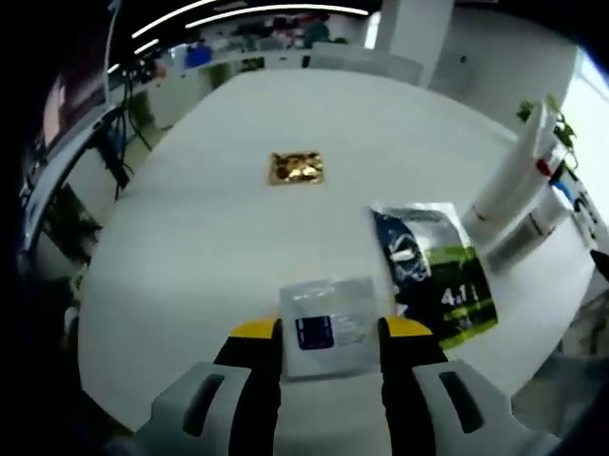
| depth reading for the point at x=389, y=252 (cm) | 17.4 |
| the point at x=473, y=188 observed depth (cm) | 26.0 |
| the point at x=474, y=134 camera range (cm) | 44.9 |
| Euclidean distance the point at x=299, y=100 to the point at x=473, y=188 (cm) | 40.2 |
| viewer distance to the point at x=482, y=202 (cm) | 16.5 |
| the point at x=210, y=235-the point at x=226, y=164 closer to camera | point at x=210, y=235 |
